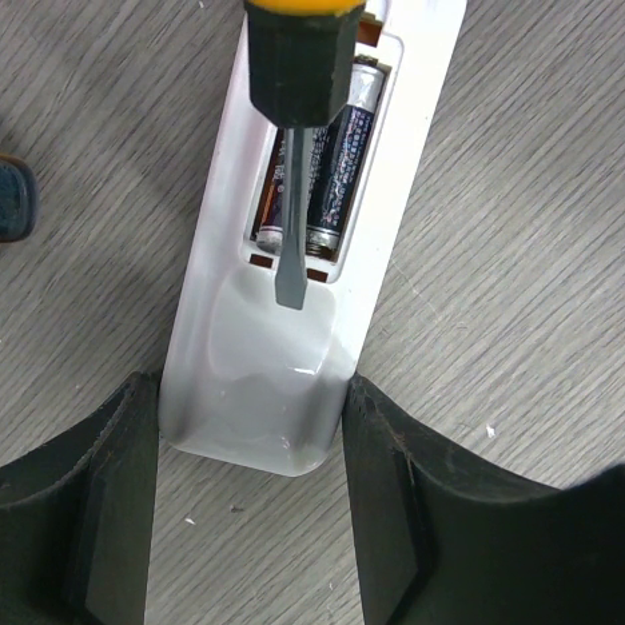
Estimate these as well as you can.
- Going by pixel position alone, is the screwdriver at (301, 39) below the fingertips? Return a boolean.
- False
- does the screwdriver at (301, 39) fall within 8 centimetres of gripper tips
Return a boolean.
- False
